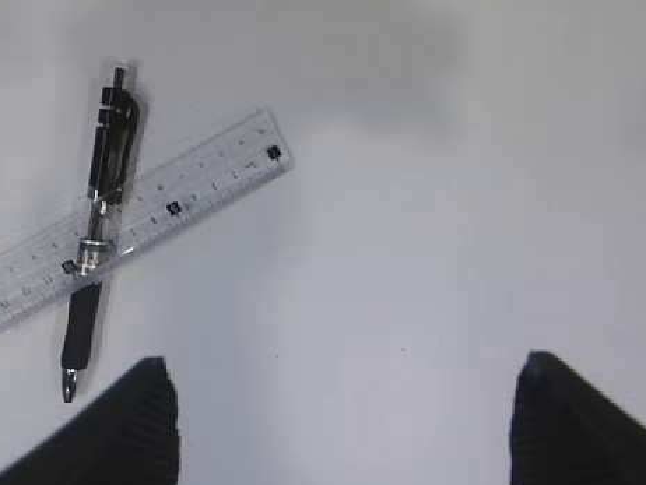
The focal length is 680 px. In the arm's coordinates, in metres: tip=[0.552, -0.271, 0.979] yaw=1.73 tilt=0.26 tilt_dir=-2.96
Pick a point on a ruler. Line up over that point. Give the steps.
Ruler: at (11, 278)
Spot straight below the gripper: (335, 219)
Offset right in the picture ≈ -0.136 m
Offset up in the picture ≈ -0.023 m
Picture right, in the arm's axes = (cos(yaw), sin(yaw)) = (cos(1.73), sin(1.73)) = (-0.159, 0.987)
Picture up, in the arm's axes = (-sin(yaw), cos(yaw)) = (-0.987, -0.159)
Move = offset right * picture right + offset up * picture up = -0.136 * (-0.159, 0.987) + (-0.023) * (-0.987, -0.159) = (0.044, -0.131) m
Goal = tip + move = (0.552, -0.271) + (0.044, -0.131) = (0.596, -0.402) m
Distance to move = sqrt(0.044^2 + (-0.131)^2) = 0.138 m
Already lined up (within 0.02 m)? 0.138 >= 0.02, so no
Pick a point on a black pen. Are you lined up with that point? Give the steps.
Black pen: at (119, 113)
Spot straight below the gripper: (335, 219)
Offset right in the picture ≈ -0.092 m
Offset up in the picture ≈ 0.046 m
Picture right, in the arm's axes = (cos(yaw), sin(yaw)) = (cos(1.73), sin(1.73)) = (-0.159, 0.987)
Picture up, in the arm's axes = (-sin(yaw), cos(yaw)) = (-0.987, -0.159)
Move = offset right * picture right + offset up * picture up = -0.092 * (-0.159, 0.987) + 0.046 * (-0.987, -0.159) = (-0.031, -0.098) m
Goal = tip + move = (0.552, -0.271) + (-0.031, -0.098) = (0.521, -0.369) m
Distance to move = sqrt((-0.031)^2 + (-0.098)^2) = 0.103 m
Lined up (within 0.02 m)? 0.103 >= 0.02, so no
